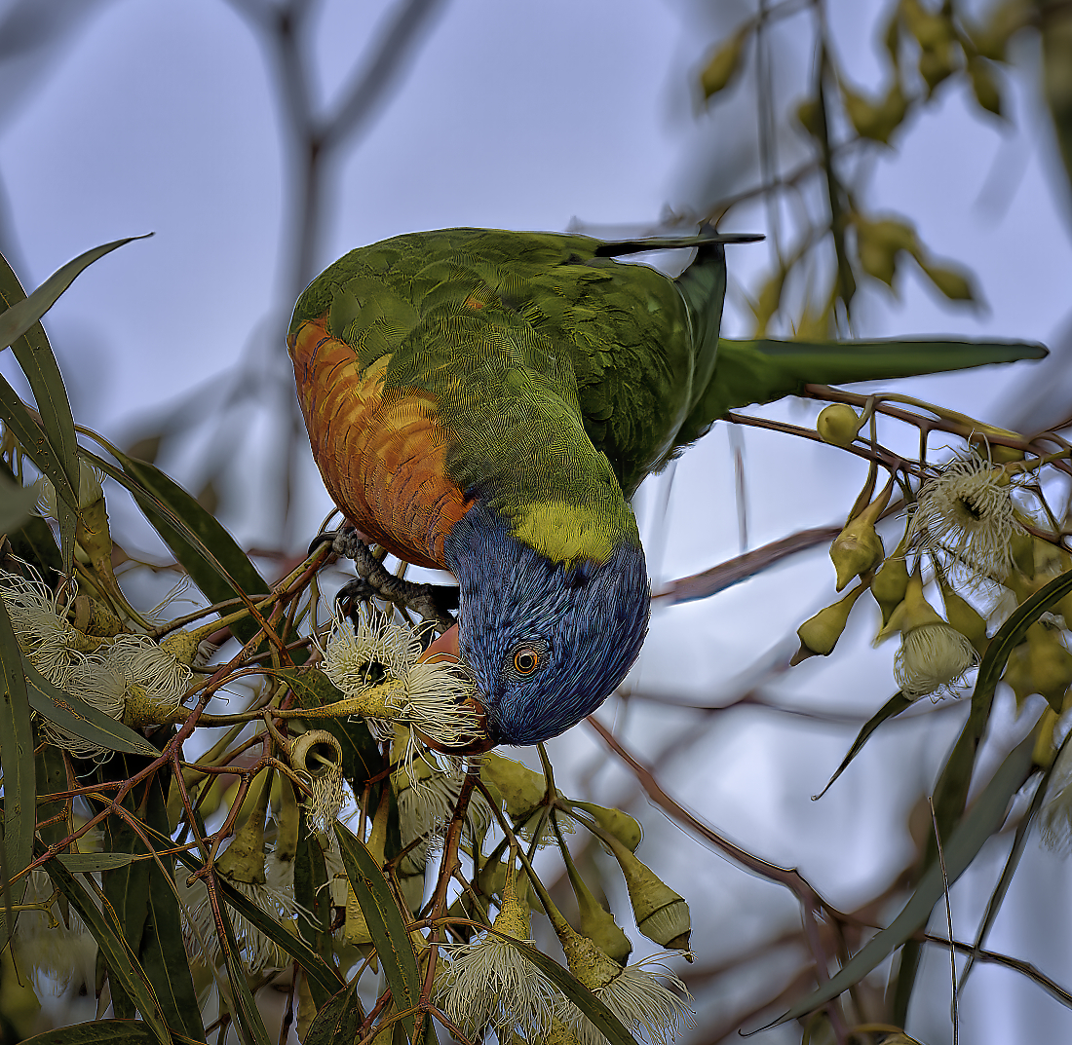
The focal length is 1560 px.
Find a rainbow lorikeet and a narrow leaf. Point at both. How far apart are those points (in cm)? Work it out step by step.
Rainbow lorikeet: pixel (539, 432), depth ≈ 43.7 cm
Narrow leaf: pixel (930, 880), depth ≈ 40.6 cm
Offset in the image plane ≈ 15.6 cm
Depth offset = 43.7 − 40.6 = 3.1 cm
Total distance = √(offset in the image plane² + depth offset²) = √(15.6² + 3.1²) = 15.9 cm
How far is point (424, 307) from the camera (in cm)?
47.5
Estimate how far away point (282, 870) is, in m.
0.410
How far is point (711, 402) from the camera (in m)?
0.565
